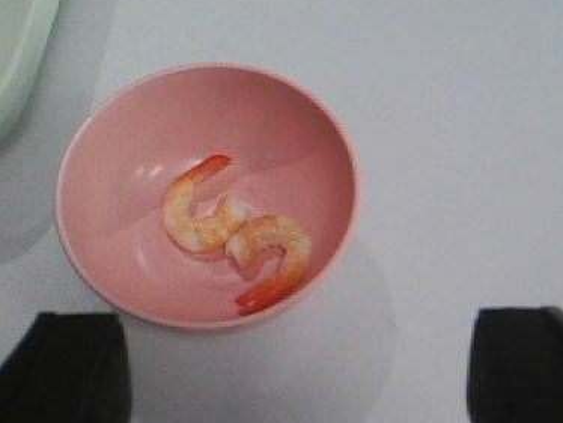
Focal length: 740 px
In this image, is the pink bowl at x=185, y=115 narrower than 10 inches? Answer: yep
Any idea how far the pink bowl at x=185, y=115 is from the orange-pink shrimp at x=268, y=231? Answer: roughly 0.072 meters
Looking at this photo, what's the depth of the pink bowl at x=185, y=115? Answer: roughly 0.375 meters
